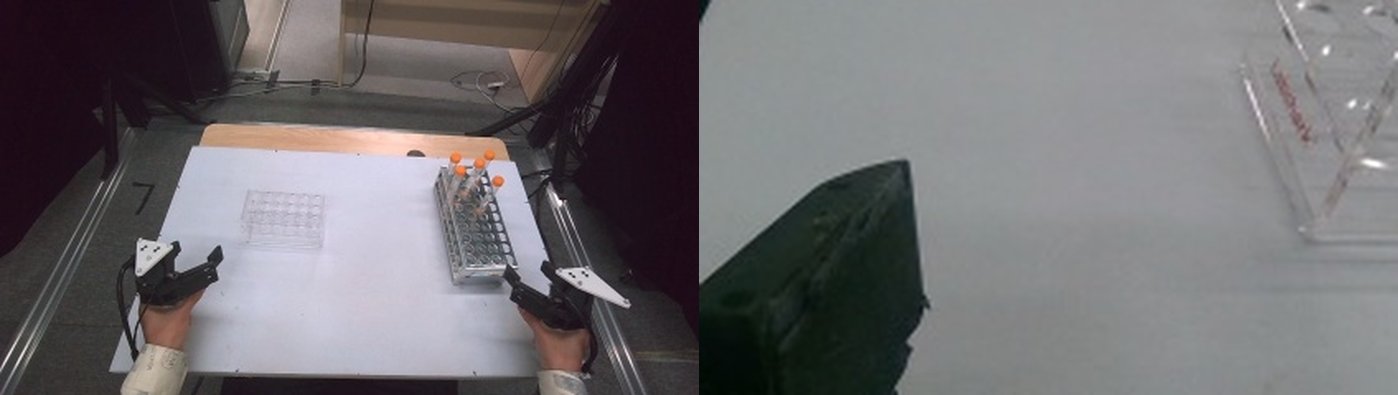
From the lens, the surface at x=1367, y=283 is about 182 millimetres away.
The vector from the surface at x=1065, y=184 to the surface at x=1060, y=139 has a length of 19 millimetres.
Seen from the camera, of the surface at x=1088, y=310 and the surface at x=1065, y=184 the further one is the surface at x=1065, y=184.
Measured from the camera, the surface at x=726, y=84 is 217 millimetres away.
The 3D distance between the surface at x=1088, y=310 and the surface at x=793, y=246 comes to 104 millimetres.
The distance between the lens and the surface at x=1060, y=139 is 211 millimetres.
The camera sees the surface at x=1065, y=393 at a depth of 156 millimetres.
